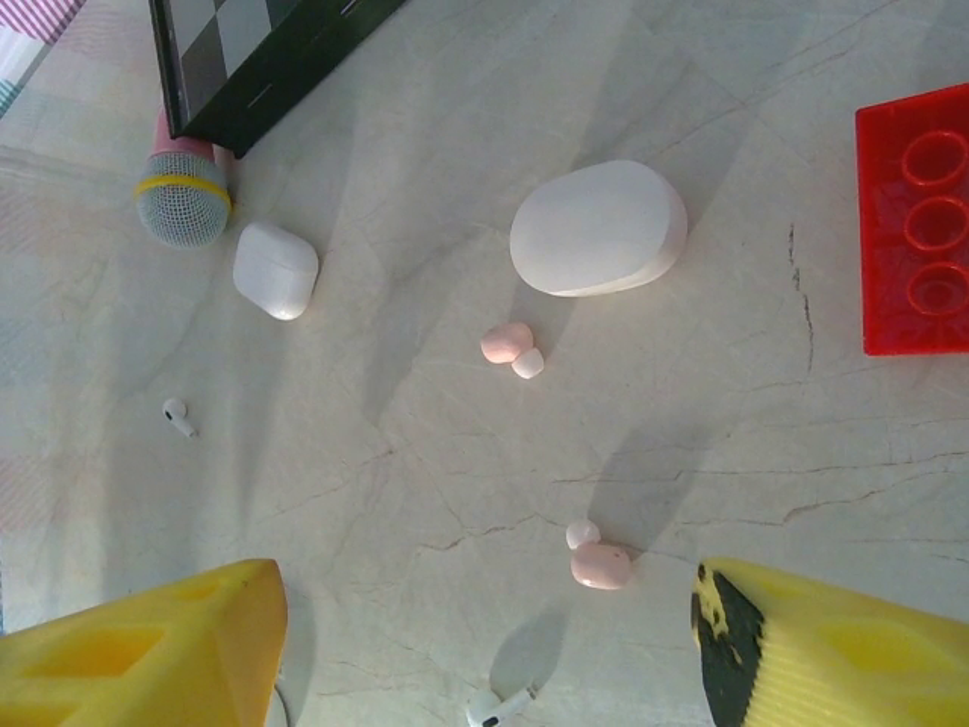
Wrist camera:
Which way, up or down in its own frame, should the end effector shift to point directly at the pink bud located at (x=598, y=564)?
Down.
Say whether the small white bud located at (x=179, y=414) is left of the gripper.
Yes.
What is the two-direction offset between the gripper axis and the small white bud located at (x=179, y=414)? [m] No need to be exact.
Left 0.20 m; down 0.13 m.
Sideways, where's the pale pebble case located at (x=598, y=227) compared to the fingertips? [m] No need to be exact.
Right 0.04 m.
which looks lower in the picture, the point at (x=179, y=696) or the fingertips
The point at (x=179, y=696).
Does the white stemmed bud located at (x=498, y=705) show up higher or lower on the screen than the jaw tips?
Lower.
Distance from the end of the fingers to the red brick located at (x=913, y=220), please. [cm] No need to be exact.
14 cm.
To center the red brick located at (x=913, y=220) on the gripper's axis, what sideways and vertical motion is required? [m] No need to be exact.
Right 0.11 m; up 0.04 m.
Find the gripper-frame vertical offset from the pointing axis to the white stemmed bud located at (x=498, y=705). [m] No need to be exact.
Down 0.16 m.
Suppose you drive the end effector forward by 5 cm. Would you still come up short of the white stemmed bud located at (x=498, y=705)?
Yes.
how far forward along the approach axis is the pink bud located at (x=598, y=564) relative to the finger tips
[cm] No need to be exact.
9 cm.
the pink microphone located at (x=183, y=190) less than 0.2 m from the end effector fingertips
No.
